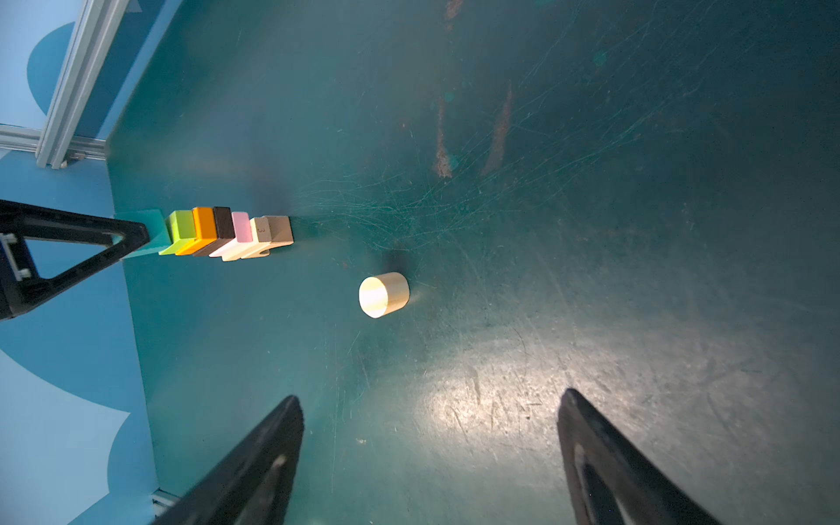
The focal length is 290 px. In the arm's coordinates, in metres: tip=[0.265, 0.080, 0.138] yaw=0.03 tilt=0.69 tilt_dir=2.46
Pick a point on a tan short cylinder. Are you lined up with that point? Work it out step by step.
Tan short cylinder: at (383, 290)
Spot straight below the gripper: (518, 312)
Offset right in the picture ≈ -0.096 m
Offset up in the picture ≈ 0.010 m
Picture right, in the arm's axes = (cos(yaw), sin(yaw)) = (cos(0.03), sin(0.03)) = (1.000, 0.030)
Picture up, in the arm's axes = (-sin(yaw), cos(yaw)) = (-0.030, 1.000)
Move = offset right × picture right + offset up × picture up = -0.096 × (1.000, 0.030) + 0.010 × (-0.030, 1.000) = (-0.096, 0.007) m
Goal = tip + move = (0.265, 0.080) + (-0.096, 0.007) = (0.169, 0.087) m
Distance to move = √((-0.096)² + 0.007²) = 0.096 m
Lined up (within 0.02 m)? 0.096 ≥ 0.02, so no
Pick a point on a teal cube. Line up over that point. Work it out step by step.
Teal cube: at (150, 217)
Spot straight below the gripper: (518, 312)
Offset right in the picture ≈ -0.265 m
Offset up in the picture ≈ 0.064 m
Picture right, in the arm's axes = (cos(yaw), sin(yaw)) = (cos(0.03), sin(0.03)) = (1.000, 0.030)
Picture up, in the arm's axes = (-sin(yaw), cos(yaw)) = (-0.030, 1.000)
Move = offset right × picture right + offset up × picture up = -0.265 × (1.000, 0.030) + 0.064 × (-0.030, 1.000) = (-0.267, 0.056) m
Goal = tip + move = (0.265, 0.080) + (-0.267, 0.056) = (-0.002, 0.136) m
Distance to move = √((-0.267)² + 0.056²) = 0.273 m
Lined up to begin with (within 0.02 m)? 0.273 ≥ 0.02, so no
